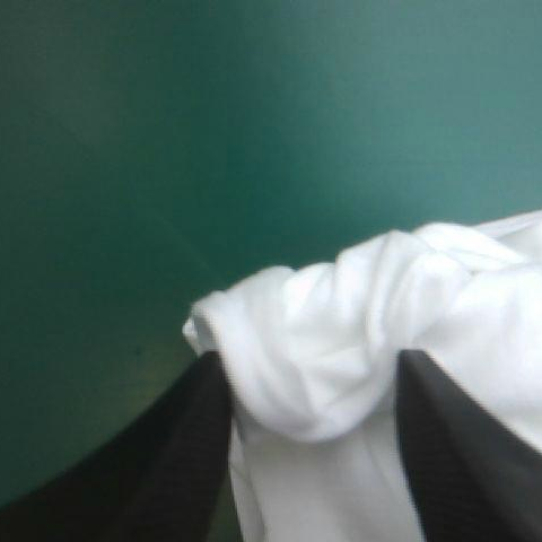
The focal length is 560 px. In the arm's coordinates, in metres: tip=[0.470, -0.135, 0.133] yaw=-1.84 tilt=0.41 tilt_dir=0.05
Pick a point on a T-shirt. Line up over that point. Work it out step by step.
T-shirt: pixel (329, 350)
Going straight down, the gripper lands at: (321, 386)
Offset right in the picture ≈ 0.002 m
Offset up in the picture ≈ 0.007 m
Picture right, in the arm's axes = (cos(yaw), sin(yaw)) = (cos(-1.84), sin(-1.84)) = (-0.266, -0.964)
Picture up, in the arm's axes = (-sin(yaw), cos(yaw)) = (0.964, -0.266)
Move = offset right · picture right + offset up · picture up = 0.002 · (-0.266, -0.964) + 0.007 · (0.964, -0.266) = (0.006, -0.004) m
Target = tip + move = (0.470, -0.135) + (0.006, -0.004) = (0.476, -0.139) m
Length of the move = √(0.006² + (-0.004)²) = 0.007 m
Lined up to begin with (within 0.02 m)? 0.007 < 0.02, so yes
